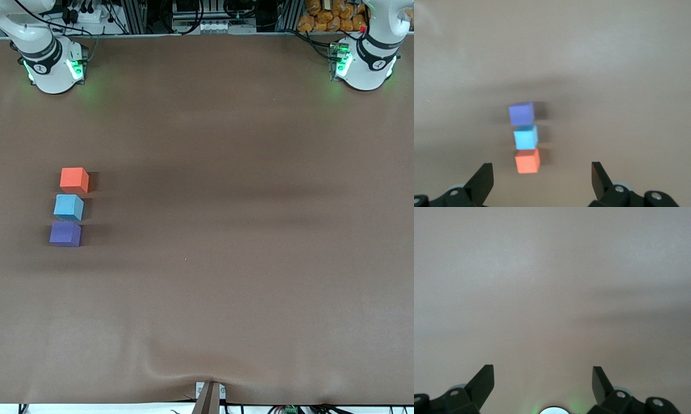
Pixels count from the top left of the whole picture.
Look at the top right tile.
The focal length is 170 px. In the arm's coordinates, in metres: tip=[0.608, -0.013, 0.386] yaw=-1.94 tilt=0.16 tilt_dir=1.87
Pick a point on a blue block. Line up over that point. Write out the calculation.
Blue block: pixel (526, 137)
Spot straight below the gripper: (563, 96)
Offset right in the picture ≈ -0.113 m
Offset up in the picture ≈ -0.119 m
Picture right, in the arm's axes = (cos(yaw), sin(yaw)) = (cos(-1.94), sin(-1.94)) = (-0.361, -0.933)
Picture up, in the arm's axes = (-sin(yaw), cos(yaw)) = (0.933, -0.361)
Move = offset right × picture right + offset up × picture up = -0.113 × (-0.361, -0.933) + (-0.119) × (0.933, -0.361) = (-0.070, 0.148) m
New position = tip + move = (0.608, -0.013) + (-0.070, 0.148) = (0.538, 0.135) m
Length of the move = √((-0.070)² + 0.148²) = 0.164 m
Lined up to begin with (within 0.02 m)? 0.164 ≥ 0.02, so no
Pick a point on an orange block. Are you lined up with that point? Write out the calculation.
Orange block: pixel (527, 161)
Spot straight below the gripper: (563, 96)
Offset right in the picture ≈ -0.113 m
Offset up in the picture ≈ -0.204 m
Picture right, in the arm's axes = (cos(yaw), sin(yaw)) = (cos(-1.94), sin(-1.94)) = (-0.361, -0.933)
Picture up, in the arm's axes = (-sin(yaw), cos(yaw)) = (0.933, -0.361)
Move = offset right × picture right + offset up × picture up = -0.113 × (-0.361, -0.933) + (-0.204) × (0.933, -0.361) = (-0.150, 0.179) m
New position = tip + move = (0.608, -0.013) + (-0.150, 0.179) = (0.458, 0.166) m
Length of the move = √((-0.150)² + 0.179²) = 0.234 m
Lined up (within 0.02 m)? 0.234 ≥ 0.02, so no
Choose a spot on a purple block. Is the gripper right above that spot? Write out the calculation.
Purple block: pixel (521, 113)
Spot straight below the gripper: (563, 96)
Offset right in the picture ≈ -0.125 m
Offset up in the picture ≈ -0.041 m
Picture right, in the arm's axes = (cos(yaw), sin(yaw)) = (cos(-1.94), sin(-1.94)) = (-0.361, -0.933)
Picture up, in the arm's axes = (-sin(yaw), cos(yaw)) = (0.933, -0.361)
Move = offset right × picture right + offset up × picture up = -0.125 × (-0.361, -0.933) + (-0.041) × (0.933, -0.361) = (0.007, 0.131) m
New position = tip + move = (0.608, -0.013) + (0.007, 0.131) = (0.615, 0.118) m
Length of the move = √(0.007² + 0.131²) = 0.131 m
Lined up (within 0.02 m)? 0.131 ≥ 0.02, so no
